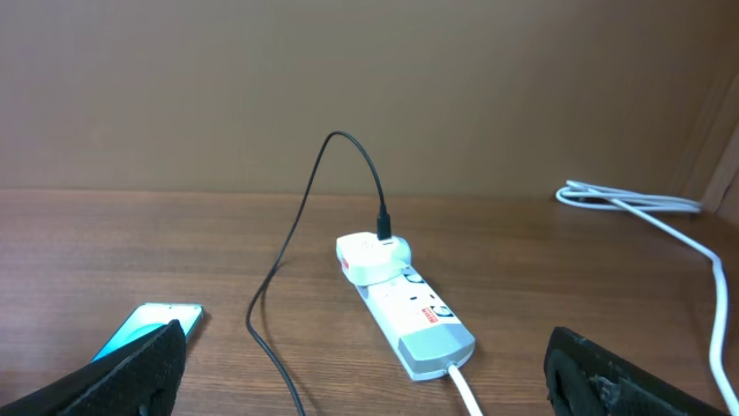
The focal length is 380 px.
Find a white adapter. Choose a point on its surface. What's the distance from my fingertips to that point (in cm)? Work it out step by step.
Where the fingertips would meet: pixel (365, 344), depth ≈ 9.5 cm
White adapter: pixel (430, 339), depth ≈ 31.6 cm
Ahead = object depth - fingertip depth = 31.6 - 9.5 = 22.1 cm
Right of the fingertips ≈ 5.4 cm
Down from the fingertips ≈ 7.7 cm
Total distance = √(ahead² + right² + down²) = √(22.1² + 5.4² + 7.7²) = 24.0 cm
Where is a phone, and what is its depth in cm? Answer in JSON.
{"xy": [152, 316], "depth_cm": 35.8}
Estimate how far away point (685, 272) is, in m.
0.455
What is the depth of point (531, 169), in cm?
63.1
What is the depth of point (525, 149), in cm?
61.7
